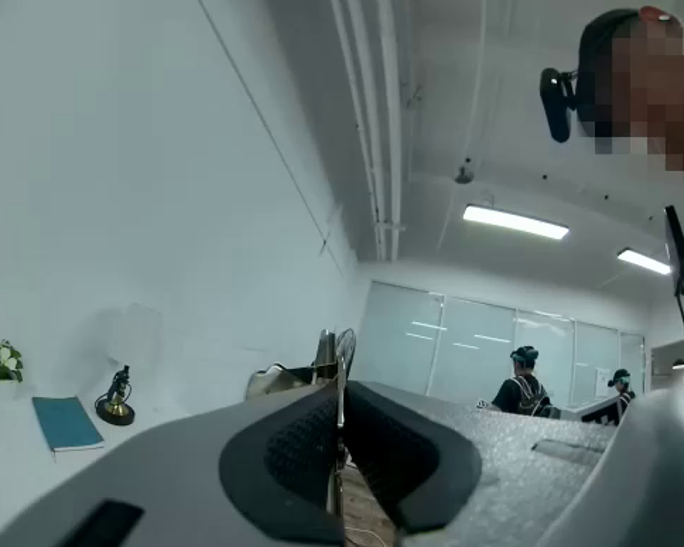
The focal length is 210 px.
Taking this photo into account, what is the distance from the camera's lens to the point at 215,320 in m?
1.000

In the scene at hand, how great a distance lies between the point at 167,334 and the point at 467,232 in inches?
158.33

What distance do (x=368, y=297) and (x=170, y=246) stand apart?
2749 millimetres

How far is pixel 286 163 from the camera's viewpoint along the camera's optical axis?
51.39 inches

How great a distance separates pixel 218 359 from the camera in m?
1.038

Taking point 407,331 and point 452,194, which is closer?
point 452,194

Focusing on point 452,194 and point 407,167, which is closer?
point 452,194

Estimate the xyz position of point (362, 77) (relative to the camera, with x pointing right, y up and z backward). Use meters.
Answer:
(0.131, 1.305, -1.109)

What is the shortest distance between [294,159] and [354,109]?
139.5 centimetres

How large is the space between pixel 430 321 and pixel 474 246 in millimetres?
1527

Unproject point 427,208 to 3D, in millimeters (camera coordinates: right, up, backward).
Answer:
(1428, 1091, -3334)

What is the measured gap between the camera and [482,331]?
105.94 inches

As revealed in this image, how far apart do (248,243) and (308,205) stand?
0.731 metres

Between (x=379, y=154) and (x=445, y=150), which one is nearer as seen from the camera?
(x=379, y=154)

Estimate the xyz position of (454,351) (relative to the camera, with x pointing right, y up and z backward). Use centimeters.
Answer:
(155.9, -108.7, -266.6)

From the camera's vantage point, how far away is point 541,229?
1.879m

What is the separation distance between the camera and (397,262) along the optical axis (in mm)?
3366

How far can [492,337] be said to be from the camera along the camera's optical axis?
2632 millimetres

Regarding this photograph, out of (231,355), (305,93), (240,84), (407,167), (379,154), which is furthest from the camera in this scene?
(407,167)

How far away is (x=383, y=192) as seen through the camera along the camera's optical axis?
2080 mm

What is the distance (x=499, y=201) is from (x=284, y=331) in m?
3.434

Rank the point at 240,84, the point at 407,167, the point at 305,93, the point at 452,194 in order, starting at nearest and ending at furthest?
1. the point at 240,84
2. the point at 305,93
3. the point at 452,194
4. the point at 407,167

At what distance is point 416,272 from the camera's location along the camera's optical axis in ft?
10.634
